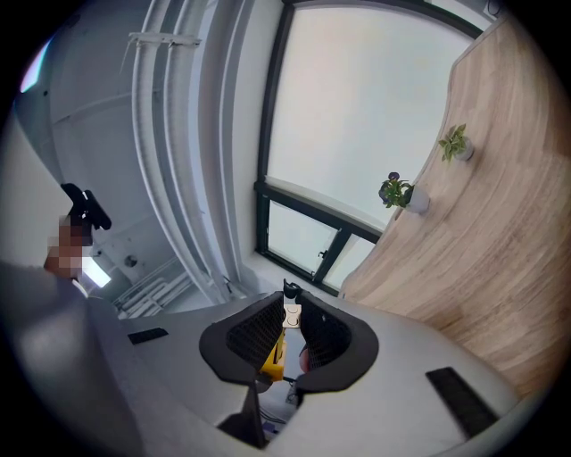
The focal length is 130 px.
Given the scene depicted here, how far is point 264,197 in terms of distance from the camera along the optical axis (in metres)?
1.250

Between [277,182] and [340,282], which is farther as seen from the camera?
[340,282]

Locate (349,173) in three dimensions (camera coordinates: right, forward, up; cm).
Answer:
(39.5, 87.0, 38.1)

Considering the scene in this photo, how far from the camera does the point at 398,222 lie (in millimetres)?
485

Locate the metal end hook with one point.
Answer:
(291, 291)

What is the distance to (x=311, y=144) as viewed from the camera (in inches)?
34.63

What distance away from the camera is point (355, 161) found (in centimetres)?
80.6

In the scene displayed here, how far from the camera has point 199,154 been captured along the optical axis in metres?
0.807

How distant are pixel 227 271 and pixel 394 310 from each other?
1997mm

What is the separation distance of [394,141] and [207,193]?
1.437 metres

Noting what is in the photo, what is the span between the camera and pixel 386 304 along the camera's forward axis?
310mm

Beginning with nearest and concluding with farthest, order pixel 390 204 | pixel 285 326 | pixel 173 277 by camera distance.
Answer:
pixel 285 326, pixel 390 204, pixel 173 277

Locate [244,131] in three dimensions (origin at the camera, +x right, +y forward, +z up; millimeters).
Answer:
(-344, 797, 675)

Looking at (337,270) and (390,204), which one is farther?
(337,270)

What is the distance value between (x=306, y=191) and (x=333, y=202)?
0.778ft

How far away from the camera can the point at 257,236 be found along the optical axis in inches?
64.28

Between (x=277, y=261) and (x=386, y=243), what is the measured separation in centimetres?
135.9

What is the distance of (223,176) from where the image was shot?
3.229 feet
